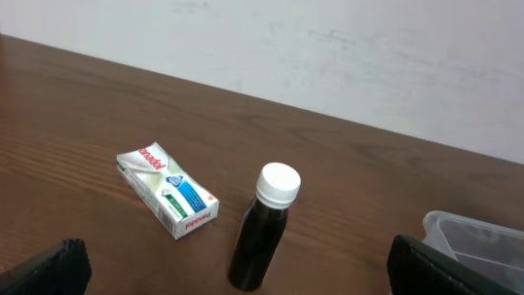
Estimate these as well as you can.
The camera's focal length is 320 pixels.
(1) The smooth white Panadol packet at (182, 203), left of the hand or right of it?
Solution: left
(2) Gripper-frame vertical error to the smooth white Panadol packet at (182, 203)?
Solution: down by 110 mm
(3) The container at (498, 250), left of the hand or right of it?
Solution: right
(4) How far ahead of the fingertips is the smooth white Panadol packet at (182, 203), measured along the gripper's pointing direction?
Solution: 168 mm
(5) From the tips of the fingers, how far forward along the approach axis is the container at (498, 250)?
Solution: 120 mm
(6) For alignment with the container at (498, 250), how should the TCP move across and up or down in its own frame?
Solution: right by 218 mm / down by 120 mm
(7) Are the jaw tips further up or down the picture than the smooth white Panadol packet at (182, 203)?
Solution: down
